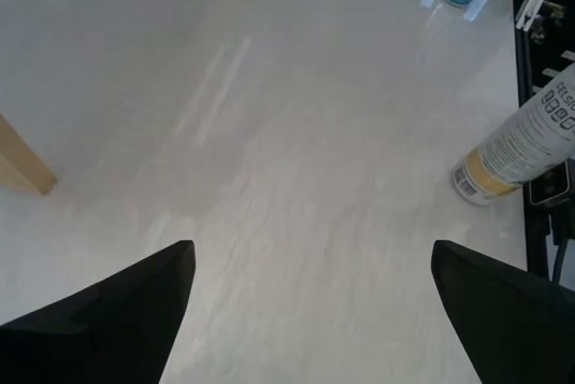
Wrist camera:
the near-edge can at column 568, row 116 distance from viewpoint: 25.4 centimeters
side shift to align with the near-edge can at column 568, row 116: right 20.3 centimeters
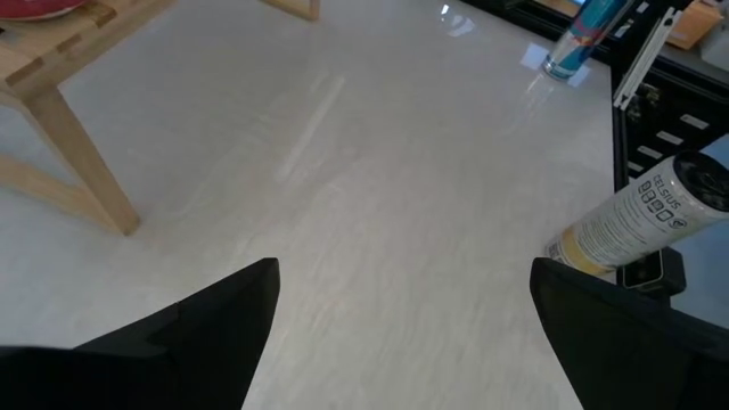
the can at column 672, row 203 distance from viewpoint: 26.6 centimeters
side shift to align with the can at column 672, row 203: right 21.2 centimeters
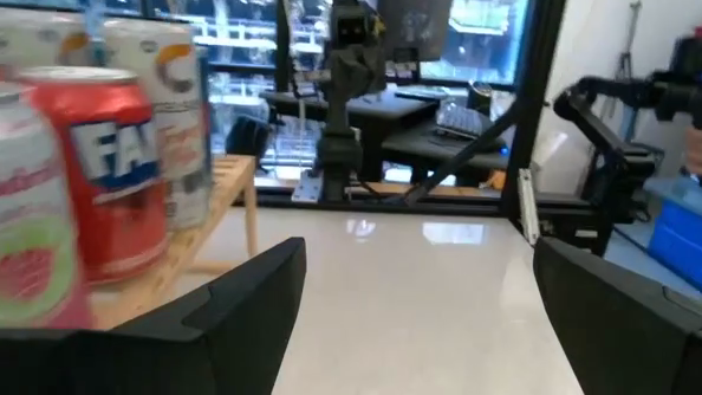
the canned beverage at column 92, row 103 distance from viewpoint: 19.6 centimeters
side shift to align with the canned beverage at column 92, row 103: left 16.0 centimeters
